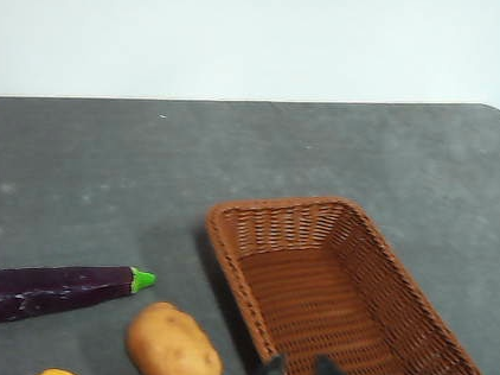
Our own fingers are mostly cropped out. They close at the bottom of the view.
**Is the potato seen at column 170, row 349 left or right of the gripper, and by how much? I need it in centimeters. No need to be exact. Format: JSON Use signs: + is right.**
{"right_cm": -10}

**Depth to the potato seen at column 170, row 349, please. I need it in centimeters. No need to be exact. Format: JSON**
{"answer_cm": 44}

